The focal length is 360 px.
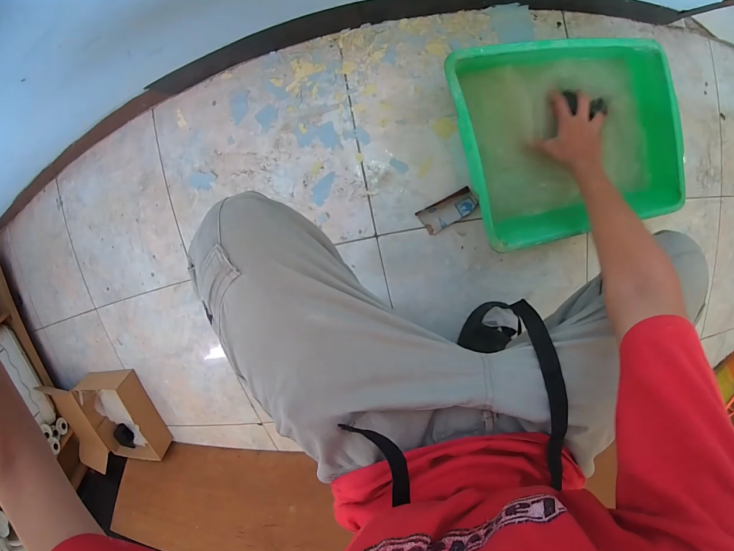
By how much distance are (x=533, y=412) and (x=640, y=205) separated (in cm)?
47.2

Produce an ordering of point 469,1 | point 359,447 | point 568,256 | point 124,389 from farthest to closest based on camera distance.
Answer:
point 124,389
point 568,256
point 469,1
point 359,447

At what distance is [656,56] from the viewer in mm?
363

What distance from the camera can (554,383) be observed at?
345 mm

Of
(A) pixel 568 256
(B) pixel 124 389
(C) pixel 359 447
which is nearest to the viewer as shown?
(C) pixel 359 447

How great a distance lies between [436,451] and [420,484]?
44mm

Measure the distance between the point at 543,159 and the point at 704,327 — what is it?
68.2 cm

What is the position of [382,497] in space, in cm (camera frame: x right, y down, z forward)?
(0.9, 25.7, 36.4)

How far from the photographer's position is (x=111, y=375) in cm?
80.9

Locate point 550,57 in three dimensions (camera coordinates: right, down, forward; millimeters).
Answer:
(285, -376, 463)

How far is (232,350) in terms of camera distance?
0.345 meters

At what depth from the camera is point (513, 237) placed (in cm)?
51.0

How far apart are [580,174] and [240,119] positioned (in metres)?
0.575

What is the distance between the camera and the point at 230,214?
1.076ft

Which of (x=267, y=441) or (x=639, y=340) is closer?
(x=639, y=340)

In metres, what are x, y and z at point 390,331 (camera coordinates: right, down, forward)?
(0.024, 0.056, 0.359)

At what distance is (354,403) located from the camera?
33.6cm

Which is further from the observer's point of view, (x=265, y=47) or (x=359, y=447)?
(x=265, y=47)

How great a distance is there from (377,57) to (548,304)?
0.570m

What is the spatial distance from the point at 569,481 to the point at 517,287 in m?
0.392

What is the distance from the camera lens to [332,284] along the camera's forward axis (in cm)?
34.7

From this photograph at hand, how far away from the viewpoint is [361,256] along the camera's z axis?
67.1 cm

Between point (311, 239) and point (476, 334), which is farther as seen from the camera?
point (476, 334)
